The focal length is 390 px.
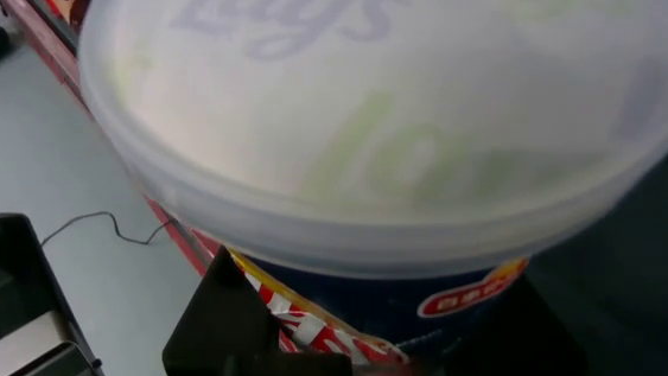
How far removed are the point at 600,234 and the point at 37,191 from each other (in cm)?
196.0

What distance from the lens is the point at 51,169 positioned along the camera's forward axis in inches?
65.30

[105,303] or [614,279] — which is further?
[105,303]

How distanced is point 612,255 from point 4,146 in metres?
2.35

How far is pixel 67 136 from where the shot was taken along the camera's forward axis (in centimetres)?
175.5

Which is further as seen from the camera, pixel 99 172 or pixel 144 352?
pixel 99 172

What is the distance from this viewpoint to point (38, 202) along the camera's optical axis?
5.127 feet

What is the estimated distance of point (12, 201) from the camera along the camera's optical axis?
1.59 meters

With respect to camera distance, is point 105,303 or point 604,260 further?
point 105,303

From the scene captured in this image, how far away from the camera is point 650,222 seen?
270 millimetres

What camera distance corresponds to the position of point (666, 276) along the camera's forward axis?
24.6 centimetres

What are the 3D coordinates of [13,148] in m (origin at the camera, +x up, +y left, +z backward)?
(0.185, 1.514, -1.769)

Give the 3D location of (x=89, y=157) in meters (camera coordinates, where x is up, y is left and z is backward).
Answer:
(0.135, 1.070, -1.656)

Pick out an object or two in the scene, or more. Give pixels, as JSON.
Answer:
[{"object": "white lid", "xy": [392, 102]}]

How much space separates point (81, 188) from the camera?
1.57 metres

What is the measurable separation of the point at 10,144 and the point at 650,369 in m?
2.36

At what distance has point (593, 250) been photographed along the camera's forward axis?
259 millimetres

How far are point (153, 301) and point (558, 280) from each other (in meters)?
1.26
